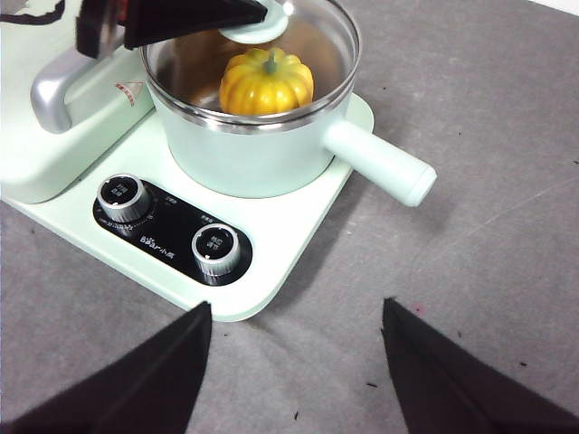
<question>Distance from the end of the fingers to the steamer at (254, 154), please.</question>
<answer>approx. 17.9 centimeters</answer>
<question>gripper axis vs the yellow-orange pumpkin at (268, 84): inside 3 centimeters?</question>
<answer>no</answer>
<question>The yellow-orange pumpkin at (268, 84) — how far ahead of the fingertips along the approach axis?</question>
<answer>approx. 24.4 centimeters</answer>
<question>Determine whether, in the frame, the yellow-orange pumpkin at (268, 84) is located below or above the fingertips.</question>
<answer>above</answer>
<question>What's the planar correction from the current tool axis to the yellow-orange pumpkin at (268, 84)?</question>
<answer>2.3 centimeters left, 5.1 centimeters up</answer>
